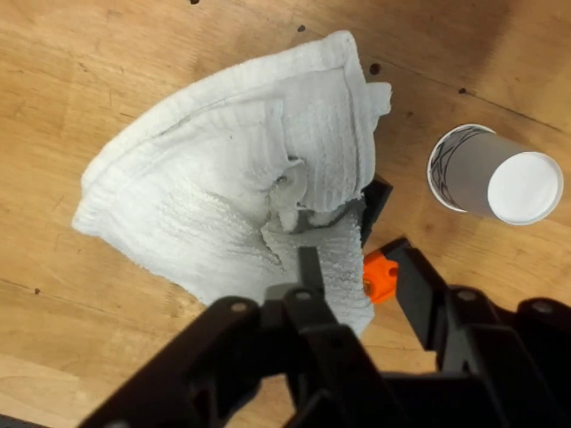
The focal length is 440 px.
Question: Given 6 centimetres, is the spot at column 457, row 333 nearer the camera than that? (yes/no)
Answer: no

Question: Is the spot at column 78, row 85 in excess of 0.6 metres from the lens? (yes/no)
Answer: no

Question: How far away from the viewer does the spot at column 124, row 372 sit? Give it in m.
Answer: 0.44

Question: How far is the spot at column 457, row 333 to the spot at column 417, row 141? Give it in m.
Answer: 0.30

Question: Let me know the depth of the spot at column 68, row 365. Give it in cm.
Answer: 44

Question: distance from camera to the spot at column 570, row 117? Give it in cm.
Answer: 38

